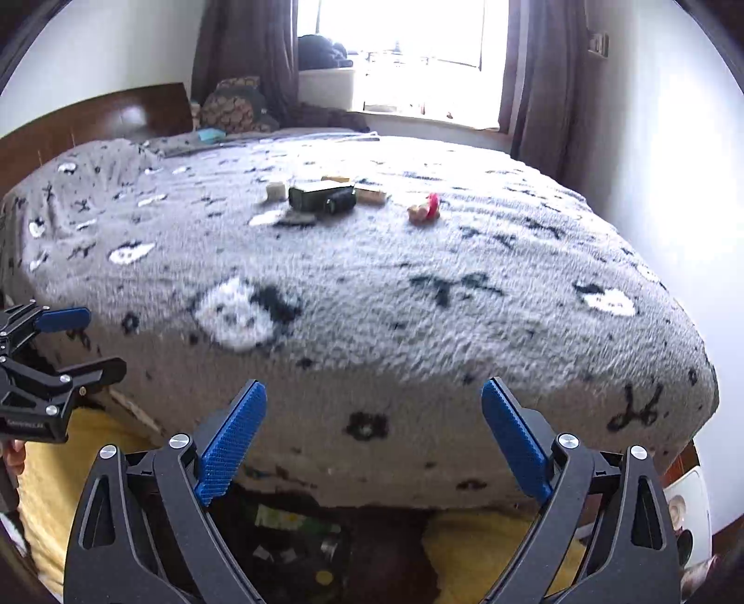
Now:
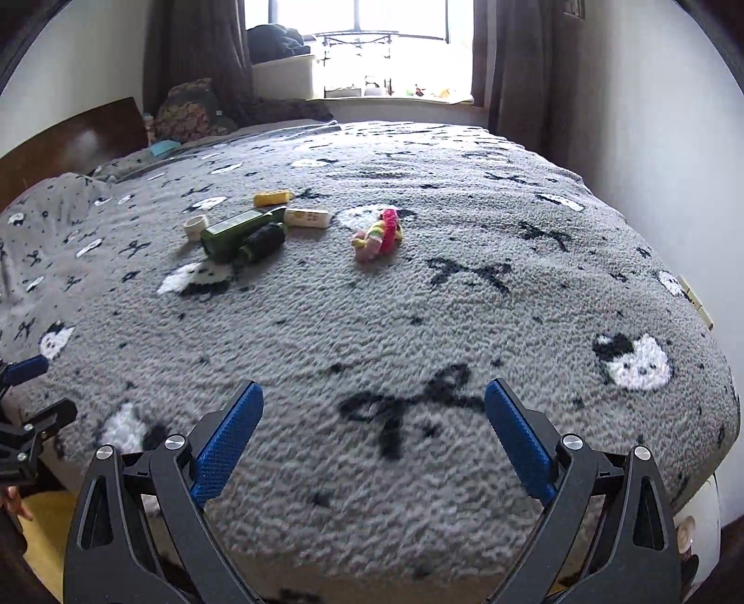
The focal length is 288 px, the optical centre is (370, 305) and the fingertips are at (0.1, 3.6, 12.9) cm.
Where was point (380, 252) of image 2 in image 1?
[426, 217]
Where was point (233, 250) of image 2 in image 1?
[316, 204]
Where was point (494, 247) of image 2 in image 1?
[505, 227]
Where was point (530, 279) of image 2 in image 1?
[529, 245]
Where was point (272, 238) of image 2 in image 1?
[349, 200]
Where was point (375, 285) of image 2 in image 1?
[425, 233]
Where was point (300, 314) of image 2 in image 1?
[375, 241]
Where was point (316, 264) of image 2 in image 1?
[381, 220]
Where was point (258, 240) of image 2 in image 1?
[340, 198]
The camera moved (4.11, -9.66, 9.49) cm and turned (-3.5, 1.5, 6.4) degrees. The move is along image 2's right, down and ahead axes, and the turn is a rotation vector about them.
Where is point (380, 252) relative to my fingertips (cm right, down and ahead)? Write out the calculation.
Same point in image 1: (426, 217)
Lens distortion: too large to triangulate
Depth by eye ≈ 26.7 cm
Right of the camera = (x − centre x) × depth ÷ focal length = (380 − 370) × 26.7 ÷ 288 = 0.9 cm
Down from the camera = (y − centre y) × depth ÷ focal length = (252 − 305) × 26.7 ÷ 288 = -4.9 cm
From the fingertips = (right, down, depth) − fingertips = (0.9, -4.9, 26.7) − (0.1, 3.6, 12.9) = (0.8, -8.5, 13.8) cm
Is that point where the fingertips would close? no
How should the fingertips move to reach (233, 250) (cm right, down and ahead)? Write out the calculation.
Same point in image 1: (316, 204)
Lens distortion: too large to triangulate
Depth by eye ≈ 26.8 cm
Right of the camera ≈ -14.2 cm
Down from the camera ≈ -5.7 cm
From the fingertips = (right, down, depth) − fingertips = (-14.2, -5.7, 26.8) − (0.1, 3.6, 12.9) = (-14.3, -9.3, 13.9) cm
Is that point where the fingertips would close? no
